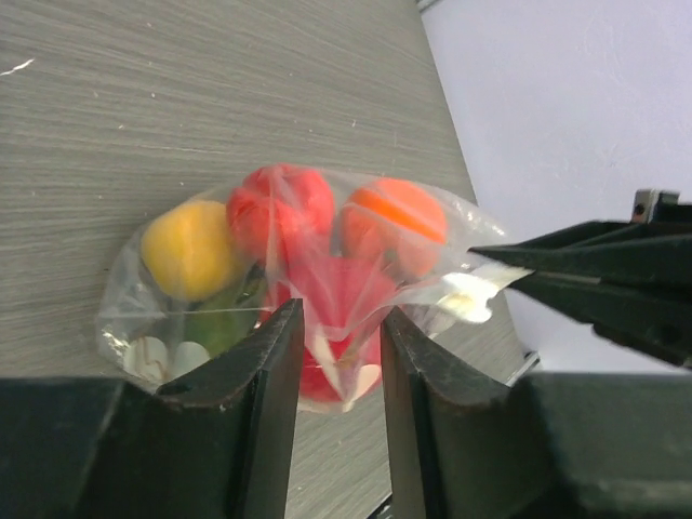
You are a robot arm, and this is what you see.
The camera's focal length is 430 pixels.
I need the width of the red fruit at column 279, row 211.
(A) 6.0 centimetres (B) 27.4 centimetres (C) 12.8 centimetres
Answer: (A)
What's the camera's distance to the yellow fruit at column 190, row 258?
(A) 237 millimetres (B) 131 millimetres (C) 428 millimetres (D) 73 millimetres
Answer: (A)
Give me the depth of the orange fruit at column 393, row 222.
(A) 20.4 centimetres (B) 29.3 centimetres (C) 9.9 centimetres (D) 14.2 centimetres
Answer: (A)
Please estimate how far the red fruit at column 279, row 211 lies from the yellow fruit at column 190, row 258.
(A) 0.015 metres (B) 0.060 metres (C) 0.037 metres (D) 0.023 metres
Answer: (B)
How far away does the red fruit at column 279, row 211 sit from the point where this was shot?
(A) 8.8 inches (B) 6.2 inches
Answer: (A)
